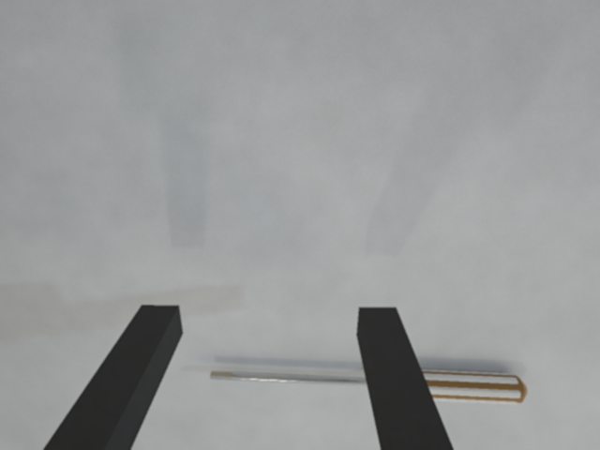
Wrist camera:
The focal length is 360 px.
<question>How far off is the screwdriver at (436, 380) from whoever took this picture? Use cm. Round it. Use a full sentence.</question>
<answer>The estimated depth of the screwdriver at (436, 380) from the camera is 16 centimetres.</answer>
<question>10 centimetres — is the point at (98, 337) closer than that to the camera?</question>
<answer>No.</answer>
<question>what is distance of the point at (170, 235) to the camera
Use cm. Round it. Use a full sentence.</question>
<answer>From the look of it, the point at (170, 235) is 15 centimetres from the camera.</answer>
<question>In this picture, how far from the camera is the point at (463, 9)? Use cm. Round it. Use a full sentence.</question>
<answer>In camera coordinates, the point at (463, 9) has a depth of 11 centimetres.</answer>
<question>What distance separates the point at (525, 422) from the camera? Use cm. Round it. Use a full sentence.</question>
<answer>The depth at the point at (525, 422) is 18 centimetres.</answer>
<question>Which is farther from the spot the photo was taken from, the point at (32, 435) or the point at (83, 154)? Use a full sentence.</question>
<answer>As for the point at (32, 435) and the point at (83, 154), the farther away is the point at (32, 435).</answer>
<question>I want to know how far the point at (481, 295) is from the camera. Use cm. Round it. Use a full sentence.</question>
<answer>The distance between the lens and the point at (481, 295) is 15 centimetres.</answer>
